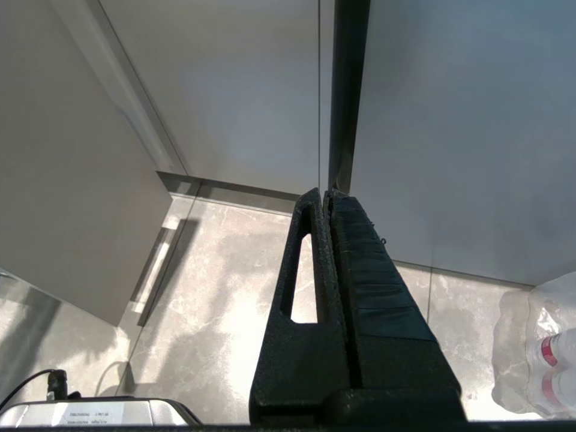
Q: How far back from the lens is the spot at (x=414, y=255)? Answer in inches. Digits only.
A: 27.9
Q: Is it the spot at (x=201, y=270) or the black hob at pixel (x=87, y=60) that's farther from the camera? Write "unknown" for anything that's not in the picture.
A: unknown
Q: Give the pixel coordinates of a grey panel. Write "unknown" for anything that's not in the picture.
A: (x=510, y=120)
